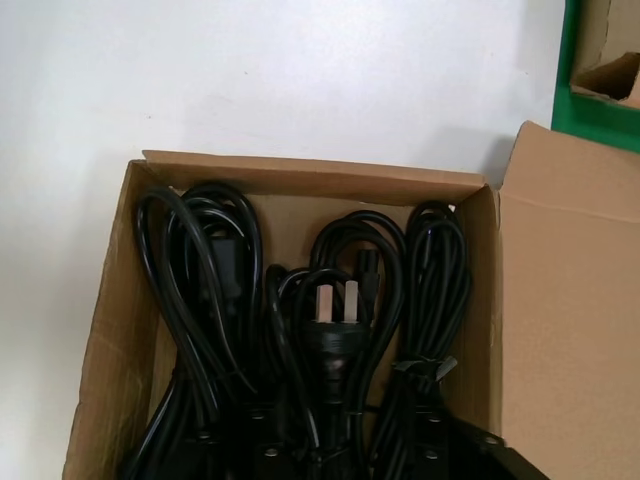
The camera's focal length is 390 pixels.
lens-to-point (273, 164) distance (cm) = 19.8
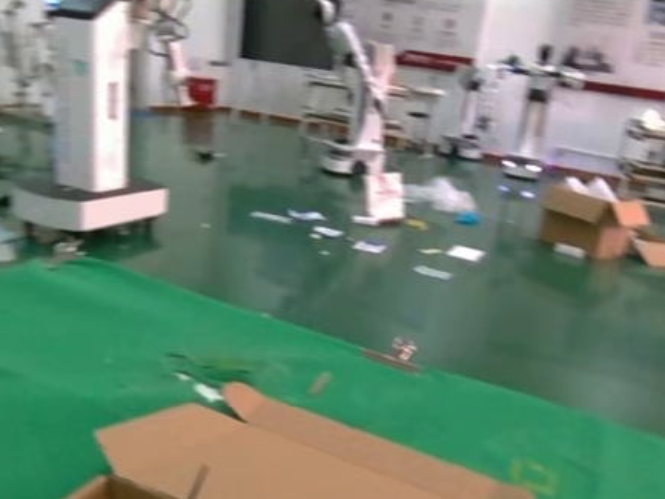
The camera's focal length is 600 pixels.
lens-to-point (251, 269) distance (cm) = 316.0
